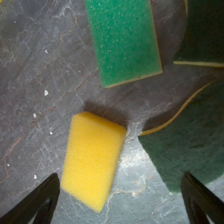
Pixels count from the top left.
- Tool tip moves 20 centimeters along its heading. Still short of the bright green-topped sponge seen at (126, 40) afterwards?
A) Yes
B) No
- B) No
